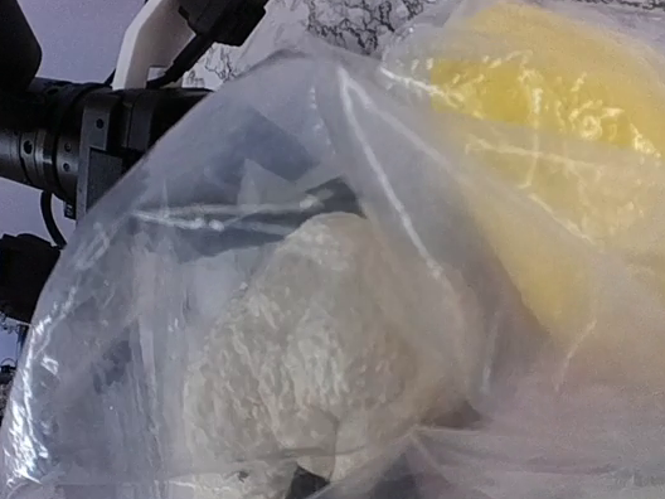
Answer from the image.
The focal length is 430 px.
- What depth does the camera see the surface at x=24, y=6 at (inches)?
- 14.4 in, roughly.
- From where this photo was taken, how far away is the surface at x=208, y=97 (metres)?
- Roughly 0.157 m.
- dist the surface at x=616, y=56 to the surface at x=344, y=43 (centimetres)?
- Around 15.2 cm, point to point.
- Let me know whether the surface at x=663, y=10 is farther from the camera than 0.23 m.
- No.
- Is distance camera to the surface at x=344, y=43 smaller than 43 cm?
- Yes.
